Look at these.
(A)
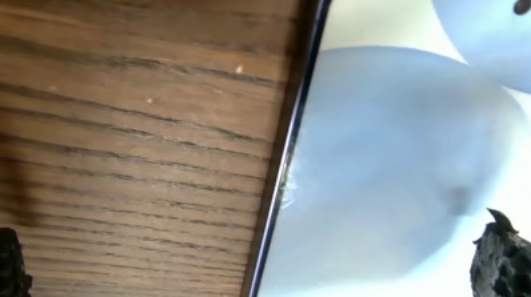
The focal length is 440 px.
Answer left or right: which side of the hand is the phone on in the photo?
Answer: Right
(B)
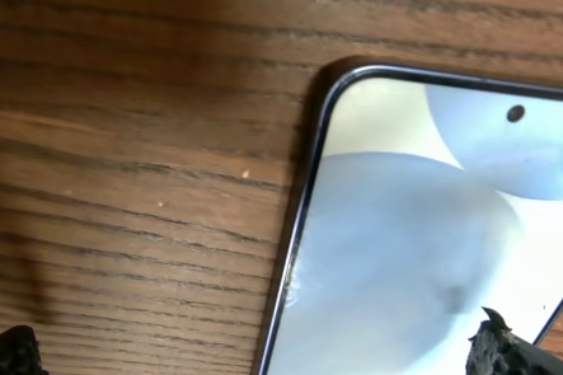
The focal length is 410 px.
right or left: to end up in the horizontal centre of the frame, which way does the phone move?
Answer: Left
